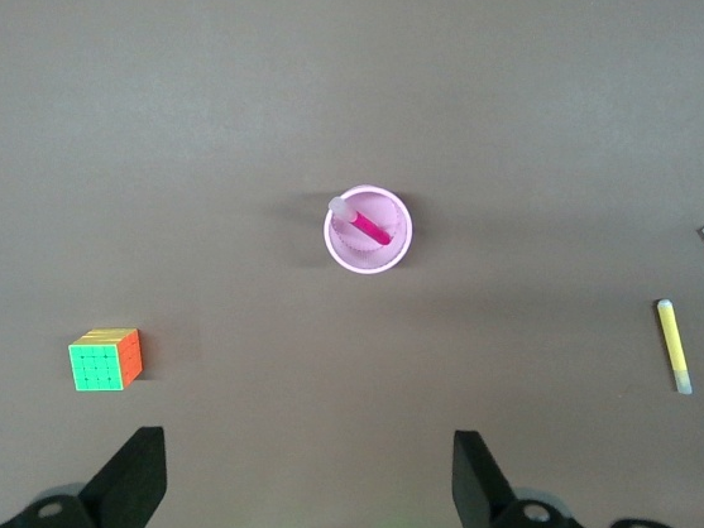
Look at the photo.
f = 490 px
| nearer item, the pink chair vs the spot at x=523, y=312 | no pink chair visible |
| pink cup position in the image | x=333, y=245 |
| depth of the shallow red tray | not found |
